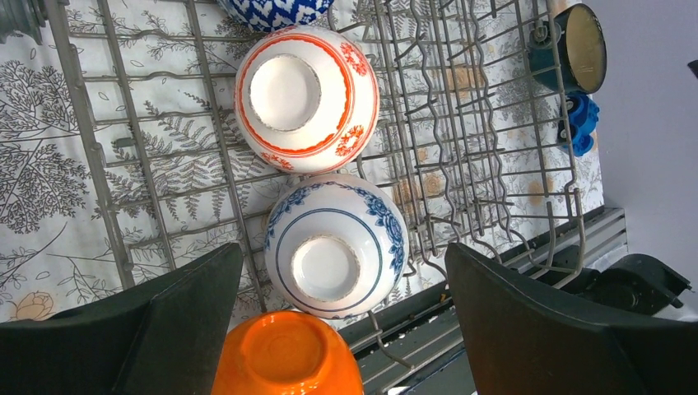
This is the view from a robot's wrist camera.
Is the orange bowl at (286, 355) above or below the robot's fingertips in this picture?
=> Below.
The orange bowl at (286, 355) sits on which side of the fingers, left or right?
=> Left.
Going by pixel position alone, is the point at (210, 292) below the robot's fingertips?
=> Yes.
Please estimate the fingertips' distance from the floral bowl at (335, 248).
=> 0.087 m.
